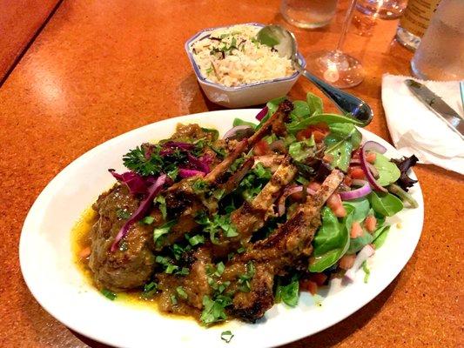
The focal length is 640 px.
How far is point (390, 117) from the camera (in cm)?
65.4
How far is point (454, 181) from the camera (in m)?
0.614
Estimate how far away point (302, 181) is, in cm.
50.6
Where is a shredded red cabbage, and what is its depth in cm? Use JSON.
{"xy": [140, 210], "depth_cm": 47.4}
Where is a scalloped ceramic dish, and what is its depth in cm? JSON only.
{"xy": [245, 90], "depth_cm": 61.2}
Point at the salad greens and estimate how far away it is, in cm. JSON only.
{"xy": [331, 240], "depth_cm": 47.2}
